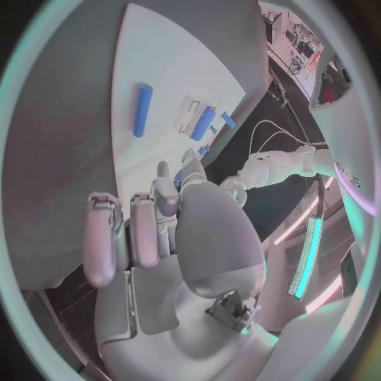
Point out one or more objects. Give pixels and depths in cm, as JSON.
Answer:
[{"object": "blue peg", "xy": [143, 108], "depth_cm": 9.2}, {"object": "blue block", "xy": [203, 122], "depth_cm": 18.3}]

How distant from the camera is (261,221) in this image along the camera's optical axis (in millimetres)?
919

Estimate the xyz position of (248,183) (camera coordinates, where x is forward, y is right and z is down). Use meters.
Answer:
(0.370, 0.240, -0.019)

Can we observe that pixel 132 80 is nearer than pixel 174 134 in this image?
Yes

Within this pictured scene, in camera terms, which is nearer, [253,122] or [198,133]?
[198,133]

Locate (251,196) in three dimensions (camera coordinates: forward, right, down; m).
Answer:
(0.918, 0.634, 0.049)

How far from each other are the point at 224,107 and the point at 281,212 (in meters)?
1.029

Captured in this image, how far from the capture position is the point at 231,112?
31.6 cm

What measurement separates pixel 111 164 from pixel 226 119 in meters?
0.283

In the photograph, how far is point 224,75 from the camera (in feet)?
0.487

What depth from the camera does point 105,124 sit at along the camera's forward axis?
0.286ft

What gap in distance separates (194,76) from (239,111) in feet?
1.161

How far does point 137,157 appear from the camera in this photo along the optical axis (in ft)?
0.545

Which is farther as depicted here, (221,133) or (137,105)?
(221,133)

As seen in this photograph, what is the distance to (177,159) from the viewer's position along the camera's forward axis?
0.297 m

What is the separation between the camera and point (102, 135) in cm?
9.2

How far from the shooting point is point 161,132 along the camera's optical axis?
16.4 centimetres

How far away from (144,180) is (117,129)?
0.482ft
